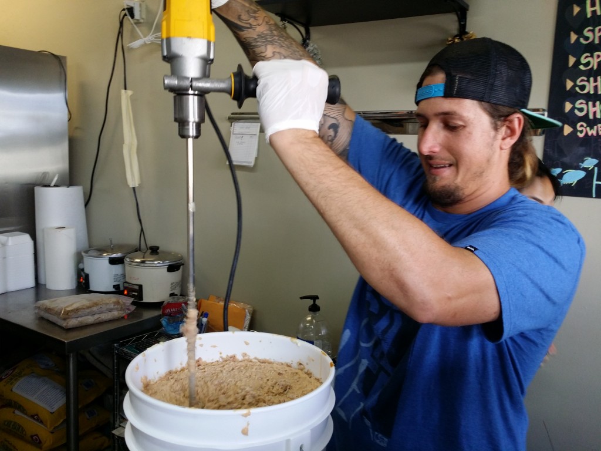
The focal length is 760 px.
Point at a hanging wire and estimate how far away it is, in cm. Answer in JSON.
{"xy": [239, 212], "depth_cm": 127.3}
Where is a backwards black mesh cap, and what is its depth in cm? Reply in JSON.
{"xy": [485, 77], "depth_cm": 130.8}
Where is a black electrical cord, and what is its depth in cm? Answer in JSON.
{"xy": [98, 147], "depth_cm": 254.6}
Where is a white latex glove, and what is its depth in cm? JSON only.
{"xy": [290, 94], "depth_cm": 121.3}
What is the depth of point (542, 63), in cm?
168.4
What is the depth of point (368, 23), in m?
1.88
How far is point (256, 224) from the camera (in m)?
2.15
